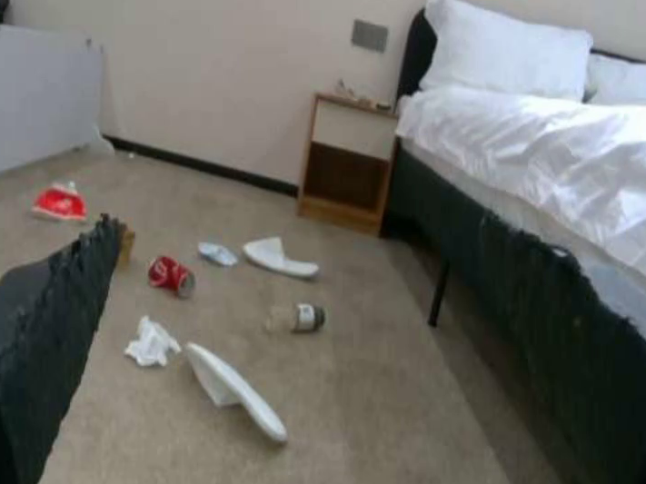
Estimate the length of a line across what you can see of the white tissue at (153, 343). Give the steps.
True span ≈ 8.8 cm
Opposite edges: (138, 363), (164, 330)
Span in the image = sqrt((164 - 138)^2 + (363 - 330)^2) = 42 px
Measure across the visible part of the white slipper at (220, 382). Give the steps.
True span ≈ 25.5 cm
Opposite edges: (185, 347), (279, 441)
Span in the image = sqrt((279 - 185)^2 + (441 - 347)^2) = 133 px
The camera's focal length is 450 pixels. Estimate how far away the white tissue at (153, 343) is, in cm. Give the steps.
Distance from the camera = focal length * true span / span in the image = 450 * 8.8 / 42 = 94.3 cm
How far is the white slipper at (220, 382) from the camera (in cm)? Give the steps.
Distance from the camera = focal length * true span / span in the image = 450 * 25.5 / 133 = 86.3 cm
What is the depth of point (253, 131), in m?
2.39
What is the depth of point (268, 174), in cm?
242.9
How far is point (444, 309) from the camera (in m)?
1.53
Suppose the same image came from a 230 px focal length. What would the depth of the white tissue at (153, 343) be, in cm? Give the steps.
Distance from the camera = focal length * true span / span in the image = 230 * 8.8 / 42 = 48.2 cm
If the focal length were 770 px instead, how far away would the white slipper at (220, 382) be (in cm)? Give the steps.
Distance from the camera = focal length * true span / span in the image = 770 * 25.5 / 133 = 147.6 cm
